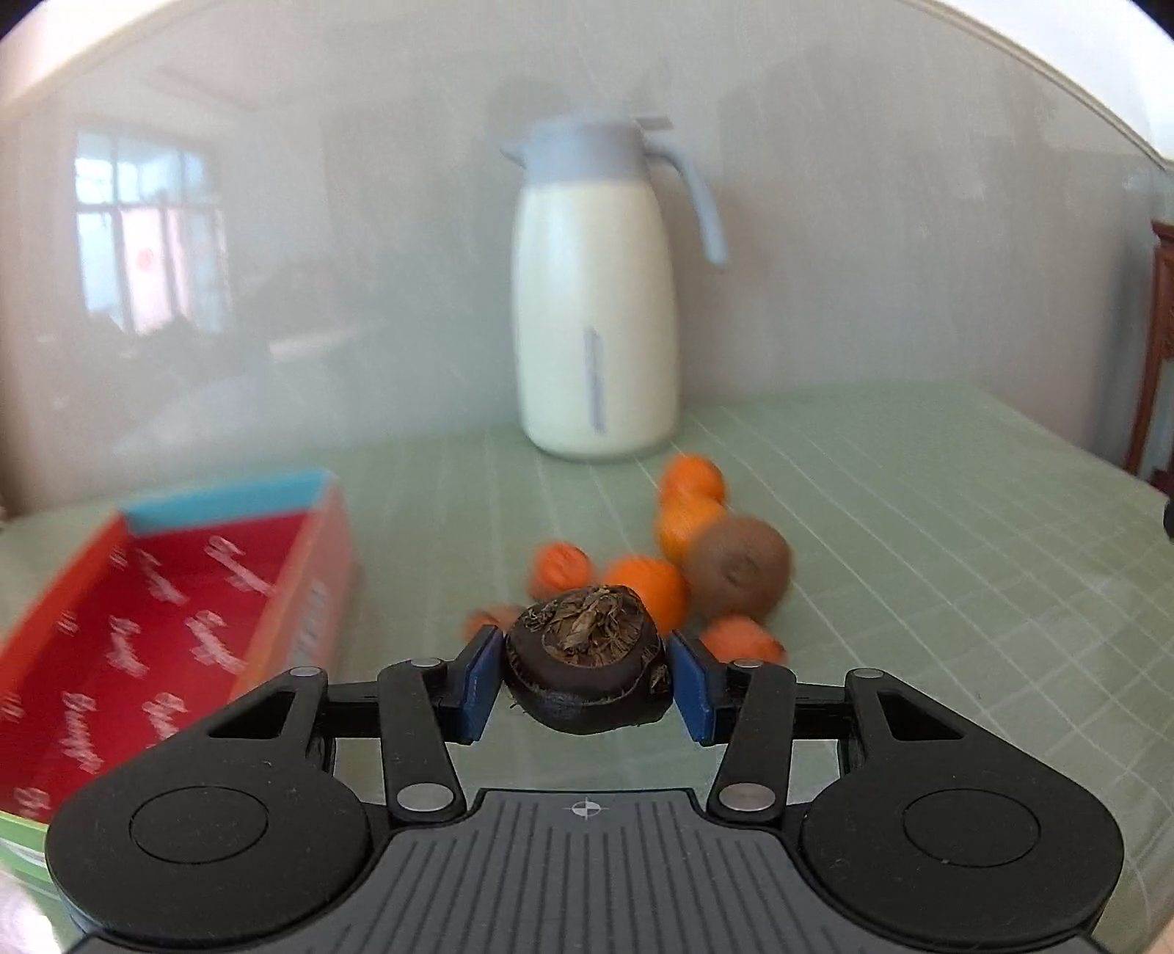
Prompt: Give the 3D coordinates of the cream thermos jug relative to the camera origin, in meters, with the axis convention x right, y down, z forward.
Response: (0.006, -0.170, 0.361)

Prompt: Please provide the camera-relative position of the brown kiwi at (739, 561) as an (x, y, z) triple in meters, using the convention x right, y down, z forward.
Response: (0.061, 0.022, 0.210)

